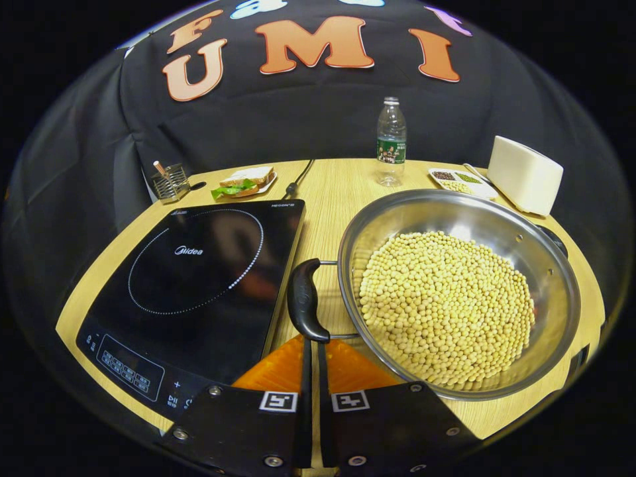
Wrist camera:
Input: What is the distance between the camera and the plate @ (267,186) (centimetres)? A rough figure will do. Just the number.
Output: 46
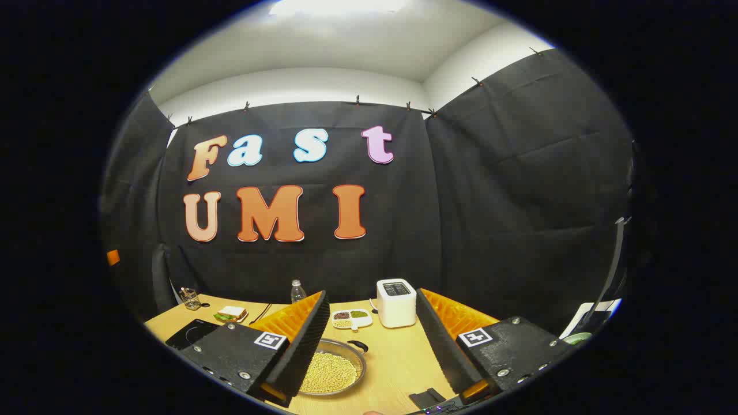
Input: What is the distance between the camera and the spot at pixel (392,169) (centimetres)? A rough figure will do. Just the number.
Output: 103
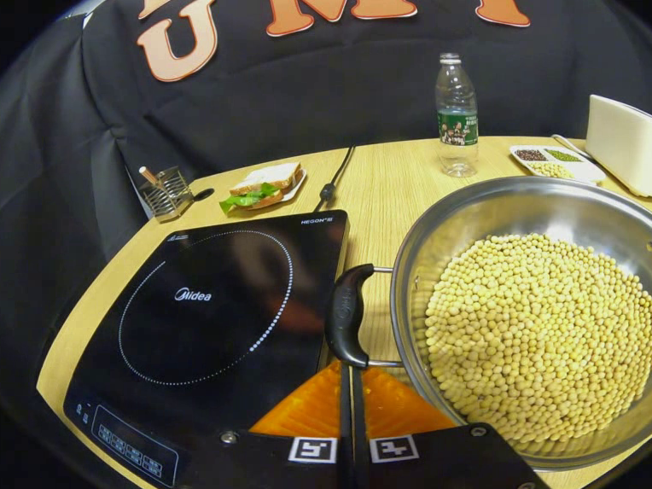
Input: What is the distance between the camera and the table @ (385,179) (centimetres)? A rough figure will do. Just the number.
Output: 44
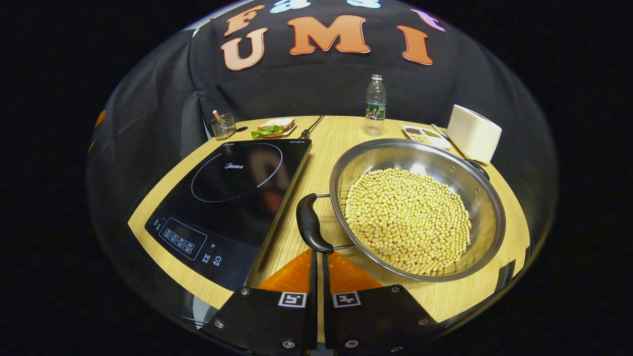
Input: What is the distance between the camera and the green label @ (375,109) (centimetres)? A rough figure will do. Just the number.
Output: 40
